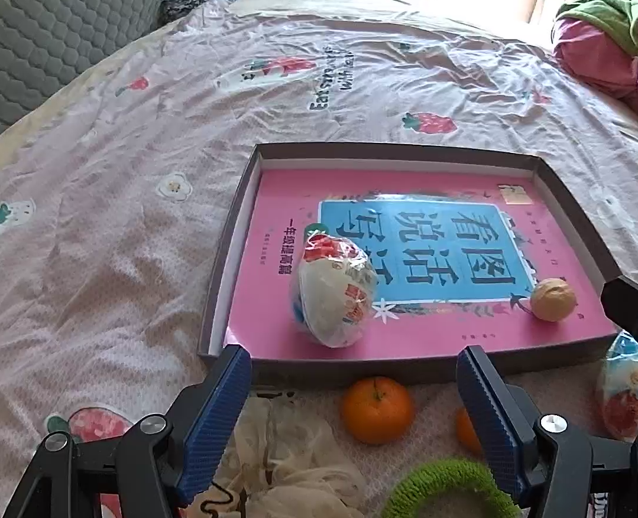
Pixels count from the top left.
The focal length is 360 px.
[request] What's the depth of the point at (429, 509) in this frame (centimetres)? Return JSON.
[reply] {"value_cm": 15}
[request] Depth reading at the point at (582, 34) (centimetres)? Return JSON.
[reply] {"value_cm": 63}
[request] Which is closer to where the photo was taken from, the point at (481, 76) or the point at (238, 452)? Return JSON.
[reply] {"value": "point at (238, 452)"}
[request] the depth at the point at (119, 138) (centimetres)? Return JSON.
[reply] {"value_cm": 39}
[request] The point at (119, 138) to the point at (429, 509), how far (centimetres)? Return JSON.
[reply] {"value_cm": 48}
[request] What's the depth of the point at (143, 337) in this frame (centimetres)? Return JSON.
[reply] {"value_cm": 23}
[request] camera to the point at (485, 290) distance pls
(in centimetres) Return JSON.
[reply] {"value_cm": 25}
